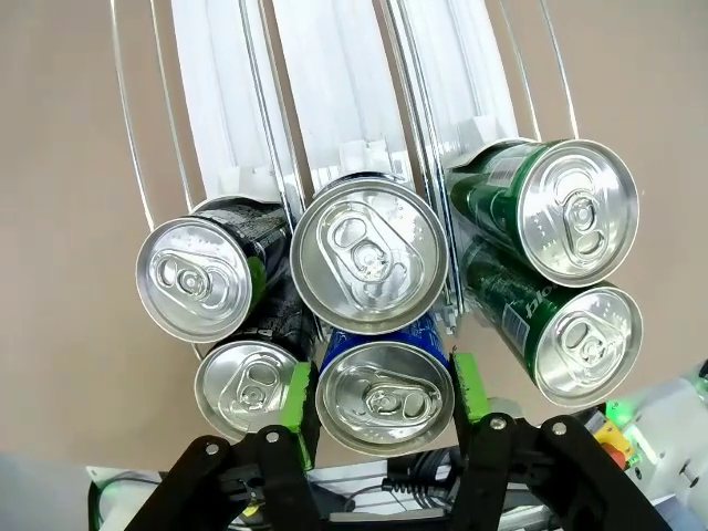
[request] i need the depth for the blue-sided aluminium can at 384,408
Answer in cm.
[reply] 14.1
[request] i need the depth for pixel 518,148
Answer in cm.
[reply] 15.2
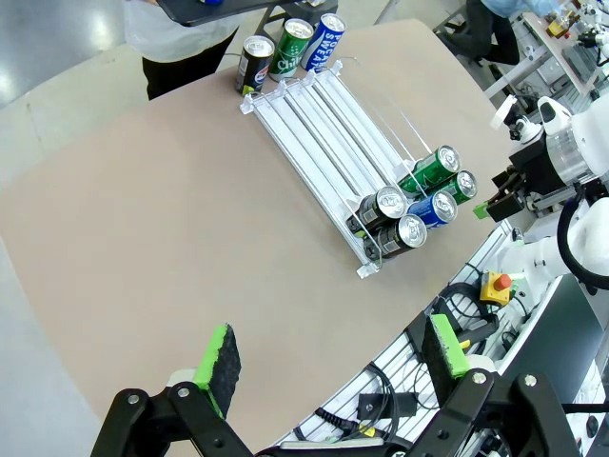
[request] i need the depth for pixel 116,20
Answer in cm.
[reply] 151.0
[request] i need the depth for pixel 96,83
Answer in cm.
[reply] 139.6
